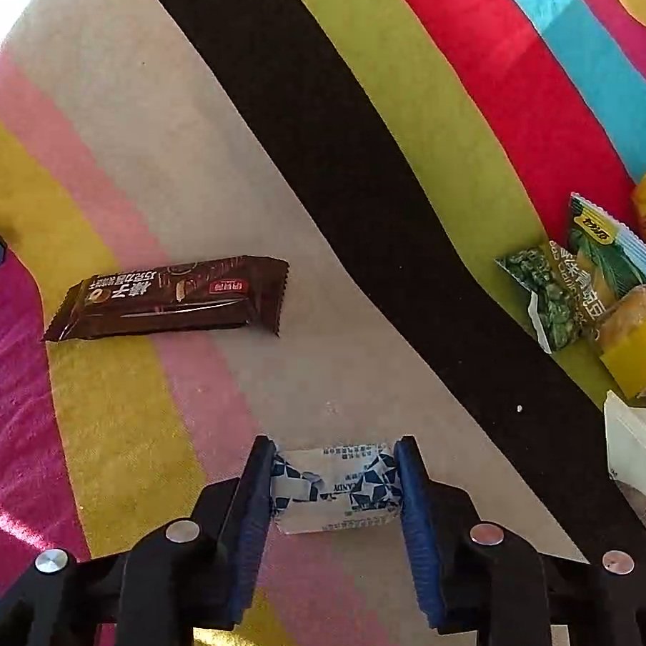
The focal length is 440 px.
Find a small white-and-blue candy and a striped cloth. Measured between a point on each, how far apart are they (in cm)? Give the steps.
Small white-and-blue candy: at (337, 490), depth ~ 11.0 cm
Striped cloth: at (204, 167), depth ~ 16.3 cm
Offset across the image ~ 12.2 cm
Depth offset = 16.3 - 11.0 = 5.3 cm
Straight-line distance = sqrt(offset across the image**2 + depth offset**2) = sqrt(12.2**2 + 5.3**2) = 13.3 cm
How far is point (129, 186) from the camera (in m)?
0.16
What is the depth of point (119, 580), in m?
0.07
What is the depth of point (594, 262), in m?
0.15
